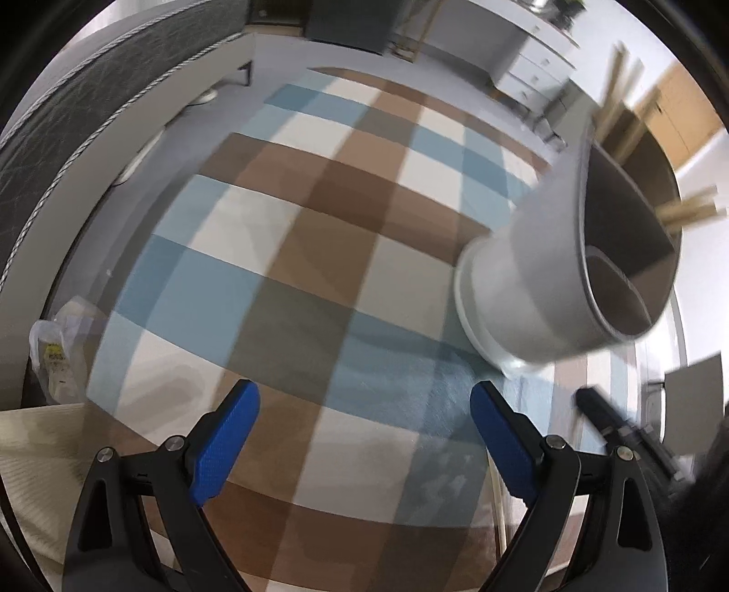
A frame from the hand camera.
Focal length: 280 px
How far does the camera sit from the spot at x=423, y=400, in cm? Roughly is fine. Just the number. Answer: 17
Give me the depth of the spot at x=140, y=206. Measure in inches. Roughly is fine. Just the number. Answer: 20
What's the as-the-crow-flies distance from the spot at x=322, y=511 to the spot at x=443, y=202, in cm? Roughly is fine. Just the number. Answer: 26
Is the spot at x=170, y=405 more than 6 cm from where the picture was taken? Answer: yes
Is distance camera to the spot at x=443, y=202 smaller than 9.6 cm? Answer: no
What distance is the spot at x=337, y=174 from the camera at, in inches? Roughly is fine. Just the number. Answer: 9
